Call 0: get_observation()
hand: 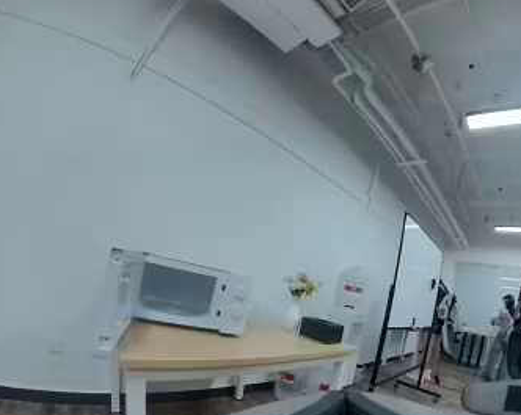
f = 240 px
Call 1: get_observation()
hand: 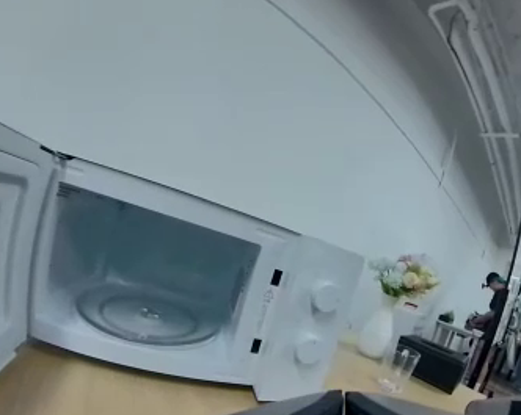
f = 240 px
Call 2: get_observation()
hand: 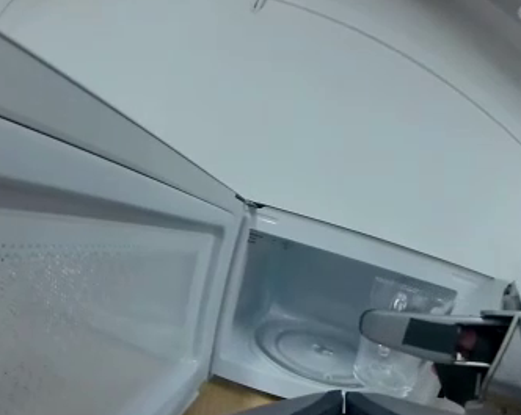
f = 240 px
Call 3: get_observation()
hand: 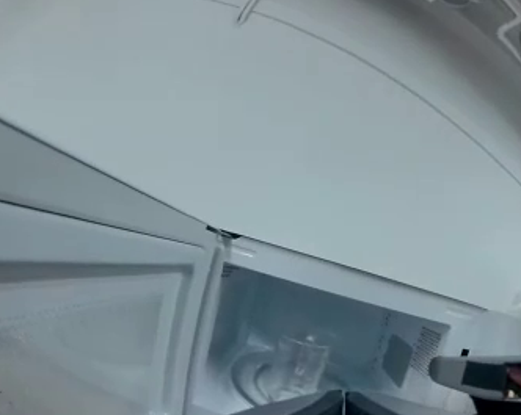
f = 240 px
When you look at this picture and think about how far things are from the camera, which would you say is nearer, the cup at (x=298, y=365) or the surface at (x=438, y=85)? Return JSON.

{"estimate": "cup at (x=298, y=365)"}

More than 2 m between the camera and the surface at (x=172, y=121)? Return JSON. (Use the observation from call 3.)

{"estimate": false}

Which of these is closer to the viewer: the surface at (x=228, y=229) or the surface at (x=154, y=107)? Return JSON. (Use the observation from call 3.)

{"estimate": "surface at (x=228, y=229)"}

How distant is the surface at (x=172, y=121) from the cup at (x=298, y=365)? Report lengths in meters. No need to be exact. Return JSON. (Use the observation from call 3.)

{"estimate_m": 1.0}

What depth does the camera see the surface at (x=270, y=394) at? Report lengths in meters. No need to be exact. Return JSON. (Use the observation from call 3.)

{"estimate_m": 0.3}

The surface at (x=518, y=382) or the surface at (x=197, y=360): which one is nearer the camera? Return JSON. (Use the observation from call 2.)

{"estimate": "surface at (x=518, y=382)"}

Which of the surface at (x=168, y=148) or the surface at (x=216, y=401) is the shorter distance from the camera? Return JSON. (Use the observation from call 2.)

{"estimate": "surface at (x=168, y=148)"}

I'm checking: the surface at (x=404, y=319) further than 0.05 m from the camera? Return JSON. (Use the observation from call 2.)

{"estimate": true}

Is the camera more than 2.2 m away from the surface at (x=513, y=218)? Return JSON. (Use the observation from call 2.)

{"estimate": false}

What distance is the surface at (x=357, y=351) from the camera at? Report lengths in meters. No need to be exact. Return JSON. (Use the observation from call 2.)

{"estimate_m": 0.4}

